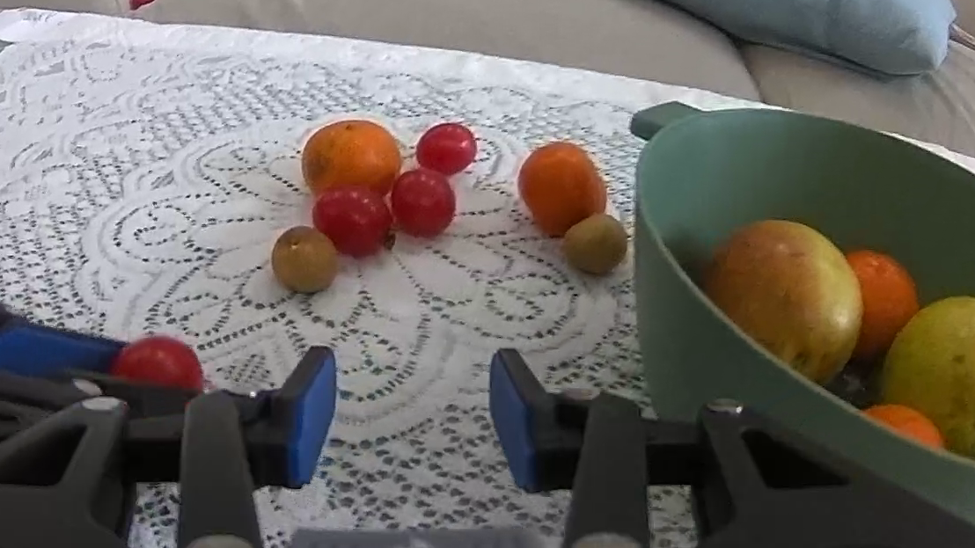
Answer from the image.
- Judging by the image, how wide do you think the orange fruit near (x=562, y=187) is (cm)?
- Roughly 3.7 cm.
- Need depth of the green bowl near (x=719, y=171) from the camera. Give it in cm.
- Approximately 23.9 cm.
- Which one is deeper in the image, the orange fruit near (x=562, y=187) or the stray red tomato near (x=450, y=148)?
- The more distant is the stray red tomato.
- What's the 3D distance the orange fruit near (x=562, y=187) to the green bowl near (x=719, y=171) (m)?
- They're about 0.075 m apart.
